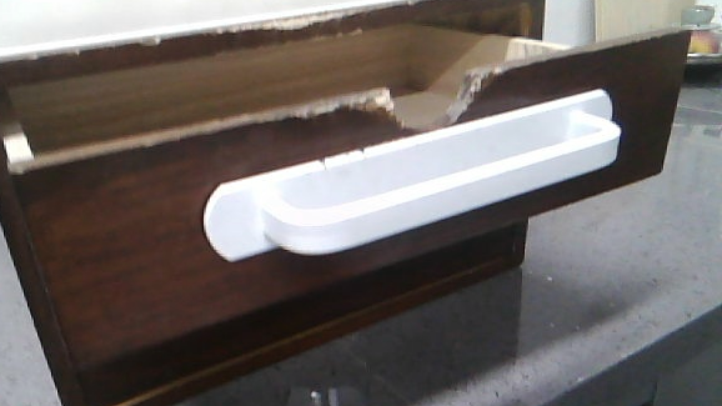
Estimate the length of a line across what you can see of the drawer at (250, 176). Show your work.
Actual size ≈ 35.2 cm
Edge pixels: (14, 255), (682, 33)
Apparent size = √((682 − 14)² + (255 − 33)²) = 704 px
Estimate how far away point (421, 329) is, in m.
0.433
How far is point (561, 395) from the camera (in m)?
0.367
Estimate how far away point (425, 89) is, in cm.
51.5
